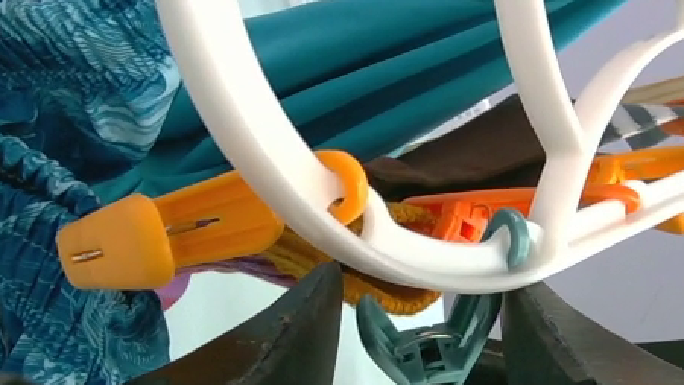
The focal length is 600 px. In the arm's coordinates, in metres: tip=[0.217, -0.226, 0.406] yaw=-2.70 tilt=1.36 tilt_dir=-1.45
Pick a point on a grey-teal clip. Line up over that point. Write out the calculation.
Grey-teal clip: pixel (444, 346)
Spot straight below the gripper: (418, 276)
Error right in the image ≈ -0.005 m, after correcting for the viewing angle (in raw pixels, the point is right of the landing spot)
Error up in the image ≈ -0.018 m
Image right, in the arm's axes = (cos(yaw), sin(yaw)) = (cos(-2.70), sin(-2.70)) = (-0.904, -0.427)
Image up, in the arm's axes = (-sin(yaw), cos(yaw)) = (0.427, -0.904)
Move = error right · image right + error up · image up = -0.005 · (-0.904, -0.427) + (-0.018) · (0.427, -0.904) = (-0.003, 0.018) m
Target = tip + move = (0.217, -0.226) + (-0.003, 0.018) = (0.214, -0.208) m
Length of the move = √((-0.003)² + 0.018²) = 0.018 m
Lined up before the move (within 0.02 m)? 0.018 < 0.02, so yes
